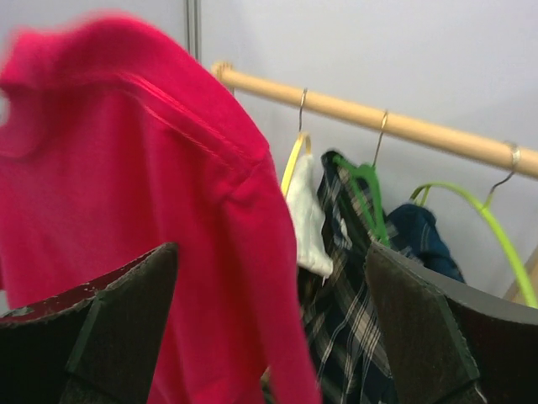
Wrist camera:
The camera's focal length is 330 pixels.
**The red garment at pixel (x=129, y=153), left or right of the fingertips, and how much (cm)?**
left by 6.8 centimetres

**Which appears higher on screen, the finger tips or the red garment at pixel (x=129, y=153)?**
the red garment at pixel (x=129, y=153)

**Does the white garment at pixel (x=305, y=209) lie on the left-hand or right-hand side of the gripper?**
right

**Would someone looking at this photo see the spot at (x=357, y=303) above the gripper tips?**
no

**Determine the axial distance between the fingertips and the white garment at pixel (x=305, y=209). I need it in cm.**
roughly 26.1 centimetres

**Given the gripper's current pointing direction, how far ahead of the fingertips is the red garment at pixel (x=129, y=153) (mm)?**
roughly 42 millimetres

